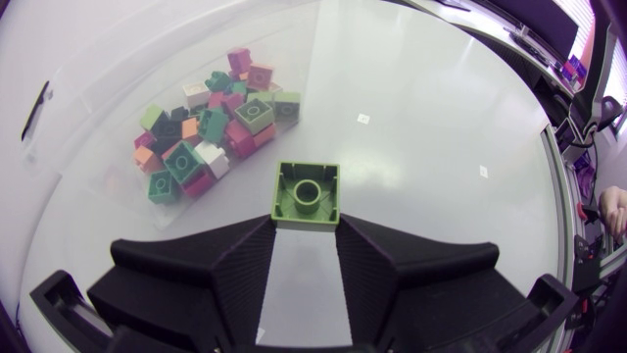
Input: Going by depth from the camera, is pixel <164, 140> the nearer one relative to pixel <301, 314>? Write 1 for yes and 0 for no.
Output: 1
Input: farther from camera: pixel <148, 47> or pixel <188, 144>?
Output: Pixel <188, 144>
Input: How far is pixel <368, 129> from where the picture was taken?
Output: Roughly 27.9 centimetres
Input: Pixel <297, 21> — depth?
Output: Roughly 16.0 centimetres
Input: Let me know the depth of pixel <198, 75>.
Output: Roughly 12.0 centimetres
